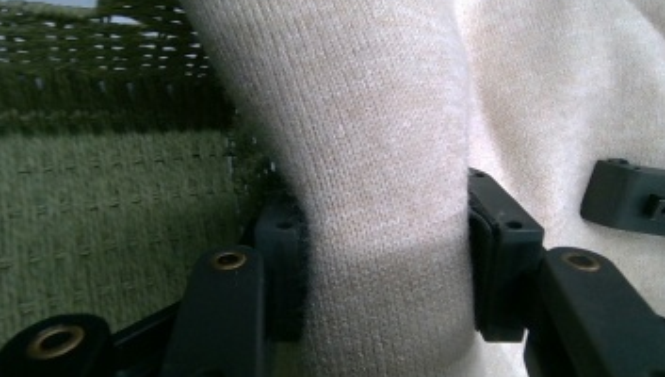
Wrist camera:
Query: I want to know how far the basket at pixel x=97, y=206 is from the camera.
[1] 12 centimetres
[2] 26 centimetres
Result: 2
Query: In this image, is the point at x=324, y=196 over 10 centimetres away from the camera?
[1] No
[2] Yes
Result: 1
Query: Estimate the true distance between the point at x=102, y=106 and the sweater at pixel x=389, y=206.
[1] 26 centimetres
[2] 17 centimetres
Result: 1
Query: In terms of distance from the camera, by what margin does the point at x=648, y=0 exceed the sweater at pixel x=389, y=206?
[1] 18 centimetres
[2] 8 centimetres
Result: 2
Query: Who's farther from the camera here, the point at x=23, y=272 or the point at x=102, y=106?
[1] the point at x=23, y=272
[2] the point at x=102, y=106
Result: 2
Query: Out of the point at x=372, y=108 and the point at x=626, y=338, which one is the farther away?
[1] the point at x=372, y=108
[2] the point at x=626, y=338
Result: 1
Query: How far does the point at x=332, y=159 lie from the point of view of this shot?
[1] 8 centimetres
[2] 5 centimetres
Result: 1
